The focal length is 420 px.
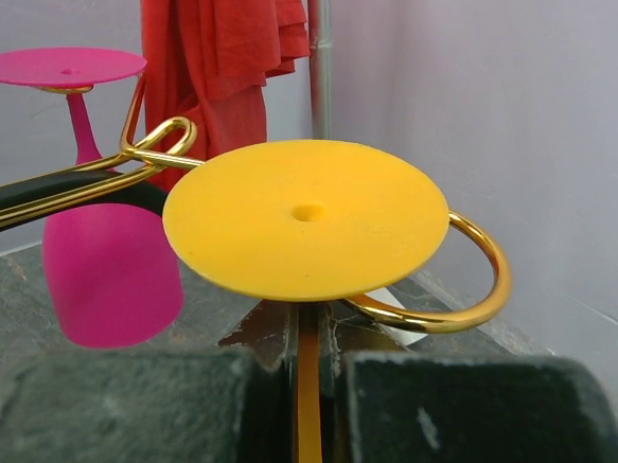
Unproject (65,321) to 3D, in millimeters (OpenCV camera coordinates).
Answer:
(-146, 54, 248)

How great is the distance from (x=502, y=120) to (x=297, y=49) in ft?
0.630

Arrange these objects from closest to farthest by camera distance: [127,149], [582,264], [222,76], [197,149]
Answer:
[127,149] → [222,76] → [197,149] → [582,264]

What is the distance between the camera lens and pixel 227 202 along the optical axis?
111mm

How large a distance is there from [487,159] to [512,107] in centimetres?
5.3

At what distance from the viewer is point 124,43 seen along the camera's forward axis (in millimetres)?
570

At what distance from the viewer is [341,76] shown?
507mm

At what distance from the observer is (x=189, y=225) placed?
4.03 inches

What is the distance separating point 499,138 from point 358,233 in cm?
31.5

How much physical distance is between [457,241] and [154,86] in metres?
0.330

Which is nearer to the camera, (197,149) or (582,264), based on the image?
(197,149)

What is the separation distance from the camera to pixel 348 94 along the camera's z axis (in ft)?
1.667

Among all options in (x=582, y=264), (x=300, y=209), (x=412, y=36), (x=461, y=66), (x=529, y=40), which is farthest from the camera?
(x=412, y=36)

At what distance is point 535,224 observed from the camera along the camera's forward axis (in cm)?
35.8

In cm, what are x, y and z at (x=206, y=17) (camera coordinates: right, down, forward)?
(-5.9, -12.2, 23.4)

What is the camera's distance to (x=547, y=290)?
369 millimetres

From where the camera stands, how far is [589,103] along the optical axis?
294 millimetres

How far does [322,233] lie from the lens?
0.102 m

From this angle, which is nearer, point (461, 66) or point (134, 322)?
point (134, 322)

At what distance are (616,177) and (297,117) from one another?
45.1 cm

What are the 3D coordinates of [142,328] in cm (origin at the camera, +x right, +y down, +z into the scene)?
(-10.8, 6.3, 27.1)

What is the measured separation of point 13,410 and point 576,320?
1.371 ft

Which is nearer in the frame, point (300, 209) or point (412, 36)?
point (300, 209)
